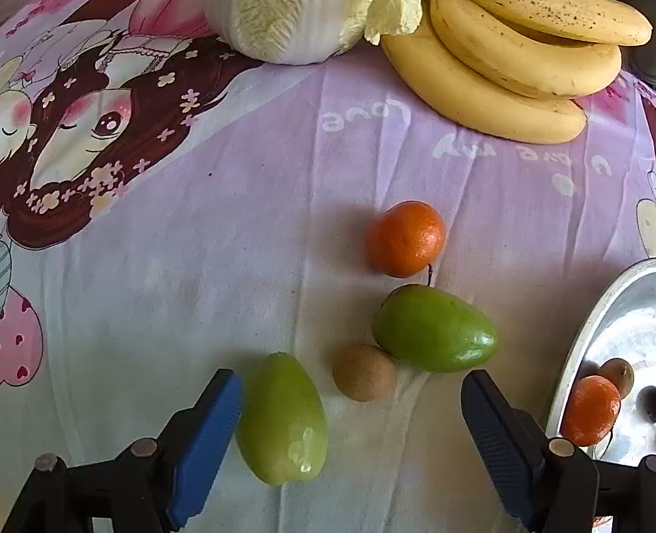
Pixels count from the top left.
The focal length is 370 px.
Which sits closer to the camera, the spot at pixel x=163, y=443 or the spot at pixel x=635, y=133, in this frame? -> spot at pixel x=163, y=443
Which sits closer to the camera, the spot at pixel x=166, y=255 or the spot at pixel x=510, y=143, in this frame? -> spot at pixel x=166, y=255
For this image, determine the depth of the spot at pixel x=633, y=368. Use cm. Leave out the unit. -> 16.0
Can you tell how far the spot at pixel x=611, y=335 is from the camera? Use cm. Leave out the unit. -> 16.4
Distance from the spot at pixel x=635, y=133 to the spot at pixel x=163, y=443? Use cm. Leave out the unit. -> 38.6
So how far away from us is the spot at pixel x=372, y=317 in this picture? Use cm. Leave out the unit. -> 16.5
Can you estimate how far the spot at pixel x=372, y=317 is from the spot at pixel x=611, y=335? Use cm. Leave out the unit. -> 14.8
